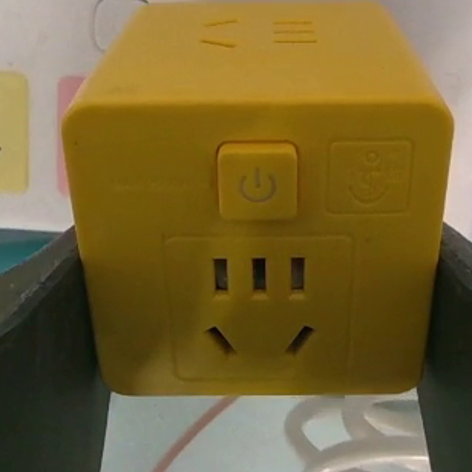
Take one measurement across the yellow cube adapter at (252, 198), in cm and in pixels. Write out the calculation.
True size ≈ 5.6 cm
Opposite edges: (73, 200), (444, 196)
Size in the image = √((444 - 73)² + (200 - 196)²) = 371 px
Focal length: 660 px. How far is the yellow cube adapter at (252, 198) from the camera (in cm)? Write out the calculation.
Distance = focal length · true size / size in the image = 660 · 5.6 / 371 = 10.0 cm
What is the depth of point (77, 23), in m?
0.170
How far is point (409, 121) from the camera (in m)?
0.095
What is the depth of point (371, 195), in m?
0.098
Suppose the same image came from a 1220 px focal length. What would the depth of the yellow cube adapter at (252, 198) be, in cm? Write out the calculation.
Distance = focal length · true size / size in the image = 1220 · 5.6 / 371 = 18.4 cm
